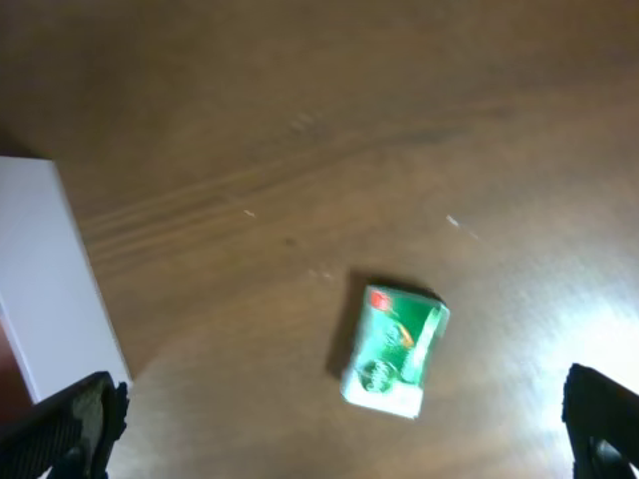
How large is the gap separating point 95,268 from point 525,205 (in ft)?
1.091

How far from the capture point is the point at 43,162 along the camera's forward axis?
0.328 metres

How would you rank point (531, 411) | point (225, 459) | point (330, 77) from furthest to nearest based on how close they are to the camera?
point (225, 459) > point (531, 411) > point (330, 77)

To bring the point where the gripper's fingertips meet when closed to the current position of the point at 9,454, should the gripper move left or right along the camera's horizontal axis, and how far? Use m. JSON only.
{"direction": "left", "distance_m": 0.047}

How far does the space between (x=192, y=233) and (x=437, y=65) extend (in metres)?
0.218

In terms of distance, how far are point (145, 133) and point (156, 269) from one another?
10.4 cm

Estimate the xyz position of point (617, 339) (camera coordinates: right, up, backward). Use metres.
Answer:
(0.223, -0.075, -0.319)

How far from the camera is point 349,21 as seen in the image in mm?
304

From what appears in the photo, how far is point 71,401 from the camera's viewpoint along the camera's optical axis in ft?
0.258

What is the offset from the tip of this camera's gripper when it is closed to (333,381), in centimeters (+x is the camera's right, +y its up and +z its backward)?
(1.0, -7.7, -24.6)

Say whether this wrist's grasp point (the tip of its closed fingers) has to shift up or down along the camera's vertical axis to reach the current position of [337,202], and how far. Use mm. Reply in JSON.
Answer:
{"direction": "up", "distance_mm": 62}

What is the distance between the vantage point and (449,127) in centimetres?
30.8

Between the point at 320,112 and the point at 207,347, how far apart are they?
203mm

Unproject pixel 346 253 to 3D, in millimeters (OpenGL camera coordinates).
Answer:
(21, -10, -326)

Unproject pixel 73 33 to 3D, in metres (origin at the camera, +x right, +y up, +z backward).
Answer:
(-0.184, 0.154, -0.322)

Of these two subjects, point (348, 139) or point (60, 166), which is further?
point (60, 166)

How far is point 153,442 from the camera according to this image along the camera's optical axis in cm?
36.1

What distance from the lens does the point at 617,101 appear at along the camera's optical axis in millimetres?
296

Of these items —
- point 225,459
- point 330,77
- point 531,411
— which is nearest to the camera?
point 330,77

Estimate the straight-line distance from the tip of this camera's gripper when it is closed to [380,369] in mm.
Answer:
222

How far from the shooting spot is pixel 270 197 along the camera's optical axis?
0.325 m

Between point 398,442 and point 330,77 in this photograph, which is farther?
point 398,442

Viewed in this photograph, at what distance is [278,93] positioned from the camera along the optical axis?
1.031 ft

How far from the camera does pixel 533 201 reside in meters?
0.310

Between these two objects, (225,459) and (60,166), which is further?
(225,459)

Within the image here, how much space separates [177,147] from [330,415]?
0.791ft
